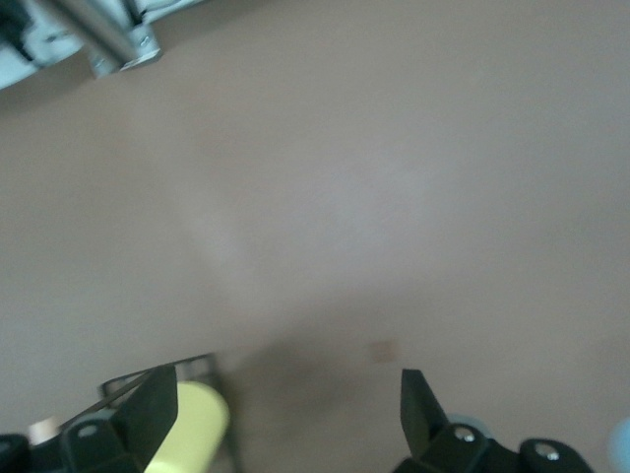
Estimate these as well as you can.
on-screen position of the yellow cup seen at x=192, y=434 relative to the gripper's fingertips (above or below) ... Below.
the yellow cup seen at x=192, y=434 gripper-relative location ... 9.2 cm left / 12.0 cm down / 13.9 cm forward.
